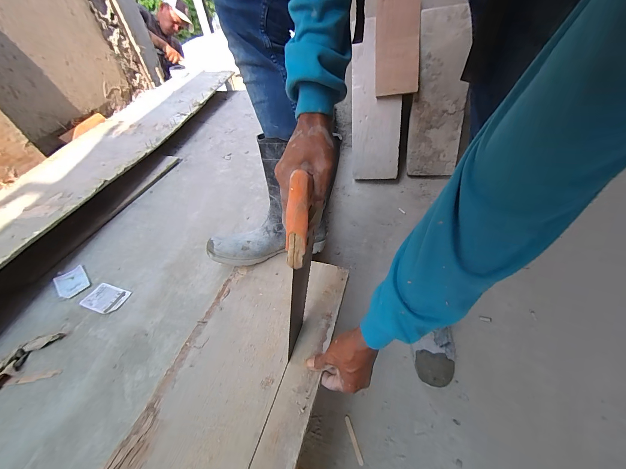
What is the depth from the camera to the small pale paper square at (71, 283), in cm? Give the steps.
Opposite edges: (56, 291), (87, 275)
Actual size parallel to the image plane ≈ 8.1 cm
Size in pixels = sqrt((87 - 56)^2 + (291 - 275)^2) = 35 px
Focal length ≈ 270 px
Distance = focal length * actual size / size in pixels = 270 * 8.1 / 35 = 62.5 cm
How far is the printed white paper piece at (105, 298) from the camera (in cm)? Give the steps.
Opposite edges: (79, 304), (131, 292)
Actual size parallel to the image plane ≈ 11.4 cm
Size in pixels = sqrt((131 - 79)^2 + (304 - 292)^2) = 53 px
Distance = focal length * actual size / size in pixels = 270 * 11.4 / 53 = 58.1 cm
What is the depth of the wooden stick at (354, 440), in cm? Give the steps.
Opposite edges: (345, 415), (362, 466)
Actual size parallel to the image plane ≈ 12.1 cm
Size in pixels = sqrt((362 - 345)^2 + (466 - 415)^2) = 54 px
Distance = focal length * actual size / size in pixels = 270 * 12.1 / 54 = 60.5 cm
